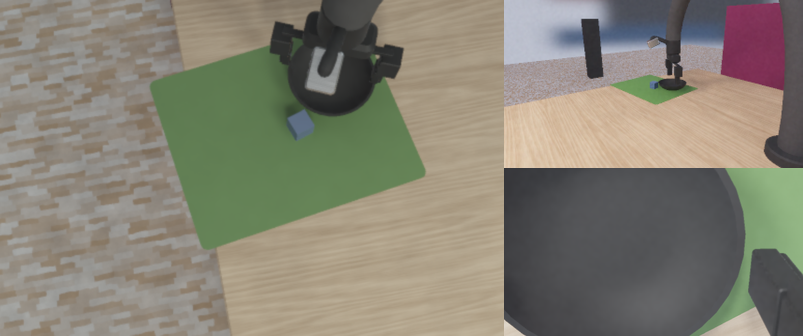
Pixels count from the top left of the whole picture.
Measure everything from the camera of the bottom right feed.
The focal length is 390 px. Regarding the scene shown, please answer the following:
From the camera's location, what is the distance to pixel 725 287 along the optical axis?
0.152 meters

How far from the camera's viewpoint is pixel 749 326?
0.629 feet

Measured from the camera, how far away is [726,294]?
0.153 m

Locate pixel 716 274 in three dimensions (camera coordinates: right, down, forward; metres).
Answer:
(0.026, 0.009, 0.157)

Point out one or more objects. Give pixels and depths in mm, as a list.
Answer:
- bowl (604, 235): 162 mm

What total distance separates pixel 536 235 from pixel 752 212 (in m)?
0.092

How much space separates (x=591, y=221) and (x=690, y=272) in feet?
0.154

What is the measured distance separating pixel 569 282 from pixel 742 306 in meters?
0.082

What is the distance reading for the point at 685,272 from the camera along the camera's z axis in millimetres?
166

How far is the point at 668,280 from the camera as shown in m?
0.170

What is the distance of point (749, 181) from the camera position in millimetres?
159

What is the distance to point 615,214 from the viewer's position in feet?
0.520

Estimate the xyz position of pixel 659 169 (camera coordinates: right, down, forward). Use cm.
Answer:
(0.2, -3.2, 14.9)

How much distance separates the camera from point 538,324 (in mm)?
161
